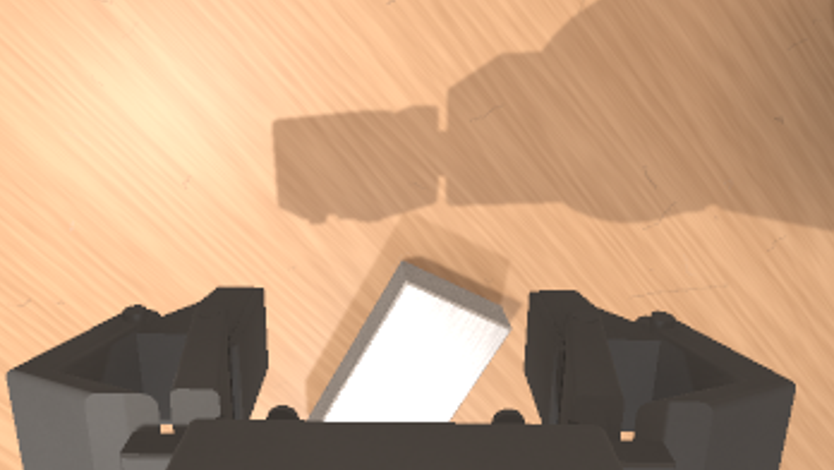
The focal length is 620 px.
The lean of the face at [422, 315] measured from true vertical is 90 degrees.
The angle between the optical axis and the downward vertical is 25 degrees.
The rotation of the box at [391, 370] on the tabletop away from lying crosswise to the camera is 60 degrees.
